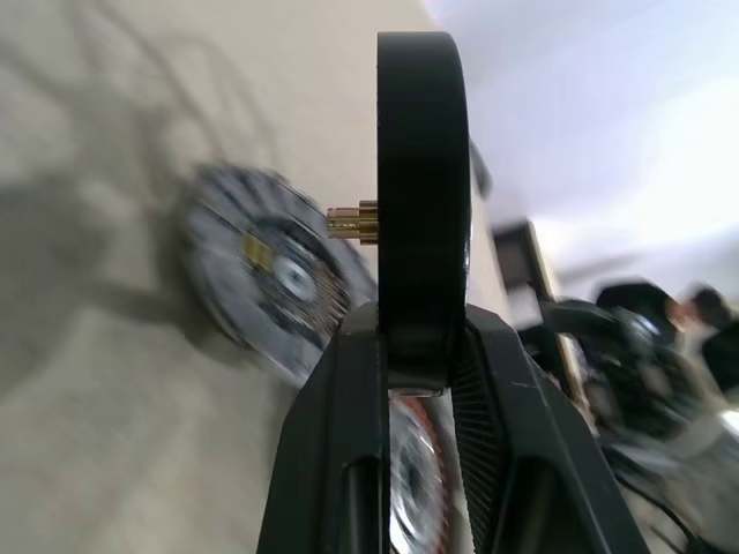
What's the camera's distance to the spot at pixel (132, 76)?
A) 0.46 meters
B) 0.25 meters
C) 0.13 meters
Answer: C
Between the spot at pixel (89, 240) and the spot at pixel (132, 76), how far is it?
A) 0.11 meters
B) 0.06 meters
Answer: B
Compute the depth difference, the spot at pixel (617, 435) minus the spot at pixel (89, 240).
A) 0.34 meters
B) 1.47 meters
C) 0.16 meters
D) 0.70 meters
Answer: C
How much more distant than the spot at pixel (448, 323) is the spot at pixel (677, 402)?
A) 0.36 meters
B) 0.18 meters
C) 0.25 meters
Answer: B
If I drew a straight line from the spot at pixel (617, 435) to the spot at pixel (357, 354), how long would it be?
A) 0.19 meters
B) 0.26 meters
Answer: B
